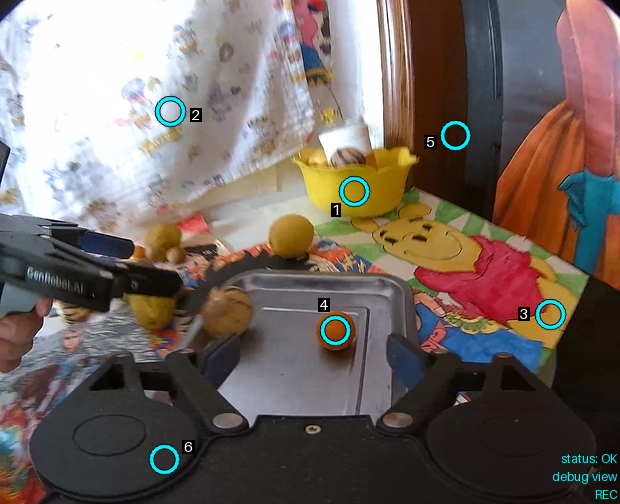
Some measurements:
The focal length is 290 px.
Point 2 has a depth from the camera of 0.344 m.
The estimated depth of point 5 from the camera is 0.573 m.
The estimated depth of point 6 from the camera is 0.040 m.
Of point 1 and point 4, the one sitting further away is point 1.
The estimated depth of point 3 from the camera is 0.236 m.
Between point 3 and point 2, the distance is 0.558 m.
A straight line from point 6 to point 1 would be 0.414 m long.
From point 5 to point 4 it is 0.591 m.
